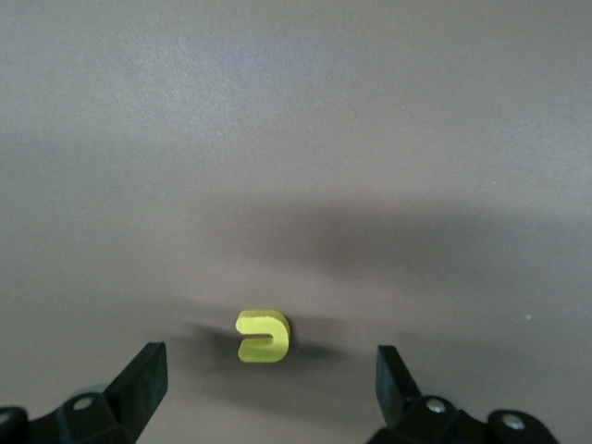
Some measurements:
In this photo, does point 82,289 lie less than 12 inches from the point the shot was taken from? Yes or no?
Yes.

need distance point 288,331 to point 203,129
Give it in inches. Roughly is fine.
4

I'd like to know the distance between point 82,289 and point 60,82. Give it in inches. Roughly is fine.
4

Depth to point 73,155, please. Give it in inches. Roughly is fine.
6

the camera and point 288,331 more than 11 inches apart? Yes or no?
No.

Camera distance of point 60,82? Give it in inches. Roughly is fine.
6

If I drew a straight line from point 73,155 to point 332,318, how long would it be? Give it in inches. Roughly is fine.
6

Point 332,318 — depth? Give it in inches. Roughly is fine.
7

